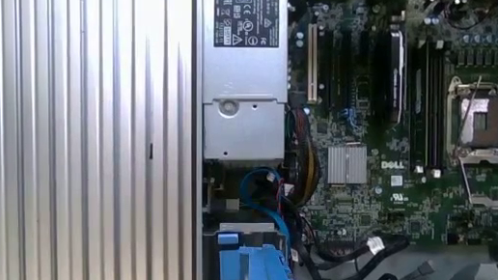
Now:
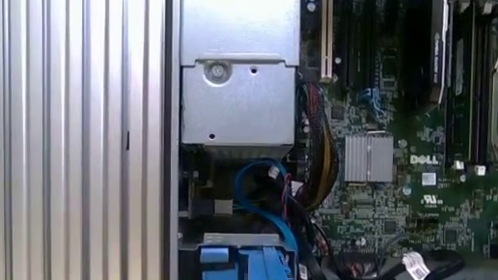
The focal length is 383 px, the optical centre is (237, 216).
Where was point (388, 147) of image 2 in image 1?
[362, 155]
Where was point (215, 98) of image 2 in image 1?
[227, 126]
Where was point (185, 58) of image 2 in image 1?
[206, 98]
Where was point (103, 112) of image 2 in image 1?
[131, 128]
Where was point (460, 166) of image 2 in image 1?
[420, 170]
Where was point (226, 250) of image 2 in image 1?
[236, 235]
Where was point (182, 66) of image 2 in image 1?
[204, 103]
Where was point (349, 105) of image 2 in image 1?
[331, 122]
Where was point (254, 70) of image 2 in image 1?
[255, 106]
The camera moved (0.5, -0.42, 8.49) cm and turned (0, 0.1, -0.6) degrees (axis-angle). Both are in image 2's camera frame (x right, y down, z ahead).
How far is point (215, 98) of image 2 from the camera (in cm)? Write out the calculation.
In image 1: (227, 126)
Lens distortion: small
Without the rotation = (227, 126) rotated by (0, -0.1, 0.6) degrees = (227, 126)
Parallax in y = 126 - 98 = 28 px
Pixels from centre = 126 - 216 = -90 px
Depth = (focal length × move down - pixels from centre × move ahead) / parallax = (383 × (-0.42) - (-90) × 8.49) / 28 = (-160.86 - (-764.1)) / 28 = 603.24 / 28 = 21.5 cm
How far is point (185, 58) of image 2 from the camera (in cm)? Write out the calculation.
In image 1: (206, 98)
Lens distortion: small
Without the rotation = (206, 98) rotated by (0, -0.1, 0.6) degrees = (207, 98)
Parallax in y = 98 - 58 = 40 px
Pixels from centre = 98 - 216 = -118 px
Depth = (focal length × move down - pixels from centre × move ahead) / parallax = (383 × (-0.42) - (-118) × 8.49) / 40 = (-160.86 - (-1001.82)) / 40 = 840.96 / 40 = 21.0 cm
